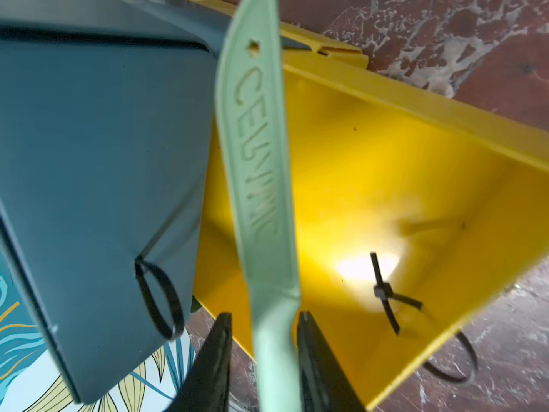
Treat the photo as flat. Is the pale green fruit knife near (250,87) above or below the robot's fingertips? above
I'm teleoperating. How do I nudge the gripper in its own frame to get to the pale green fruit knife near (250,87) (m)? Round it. 0.00m left / 0.08m up / 0.01m forward
